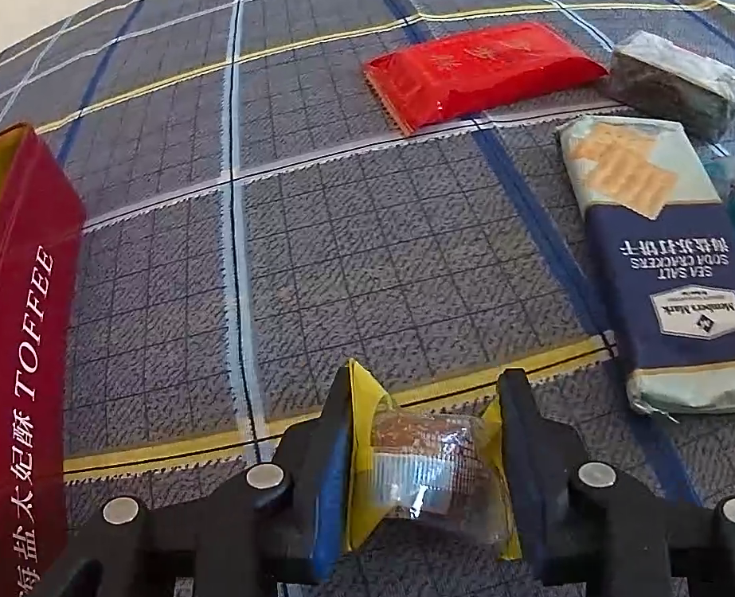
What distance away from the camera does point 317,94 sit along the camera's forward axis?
222 mm

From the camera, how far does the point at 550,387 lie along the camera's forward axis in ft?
0.422

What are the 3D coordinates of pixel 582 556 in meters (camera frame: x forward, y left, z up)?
(0.062, -0.031, -0.040)

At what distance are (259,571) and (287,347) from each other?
3.57 inches

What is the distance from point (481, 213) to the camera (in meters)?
0.167

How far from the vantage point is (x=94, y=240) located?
18.9 cm

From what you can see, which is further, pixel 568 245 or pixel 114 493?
pixel 568 245

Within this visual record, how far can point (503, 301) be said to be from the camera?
0.145 m

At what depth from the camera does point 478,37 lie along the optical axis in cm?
21.5

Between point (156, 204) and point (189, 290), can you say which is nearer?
point (189, 290)

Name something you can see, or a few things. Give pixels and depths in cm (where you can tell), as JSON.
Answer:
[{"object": "dark clear-wrapped block", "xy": [675, 80]}, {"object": "yellow-ended snack packet", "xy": [432, 470], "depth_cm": 9.8}, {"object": "plaid tablecloth", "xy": [293, 228], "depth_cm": 17.5}, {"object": "red flat packet", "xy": [484, 68], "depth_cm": 19.6}, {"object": "blue cracker pack", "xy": [675, 267], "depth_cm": 12.4}, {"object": "red toffee tin", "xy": [10, 355]}]

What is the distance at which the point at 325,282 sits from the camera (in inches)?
6.28

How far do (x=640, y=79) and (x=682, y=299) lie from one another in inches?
4.67

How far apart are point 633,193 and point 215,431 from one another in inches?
5.98

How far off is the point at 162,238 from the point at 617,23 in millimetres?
283

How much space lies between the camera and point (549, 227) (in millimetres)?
158

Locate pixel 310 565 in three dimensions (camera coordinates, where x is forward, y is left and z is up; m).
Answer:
(0.068, 0.010, -0.041)

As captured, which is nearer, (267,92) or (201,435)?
(201,435)
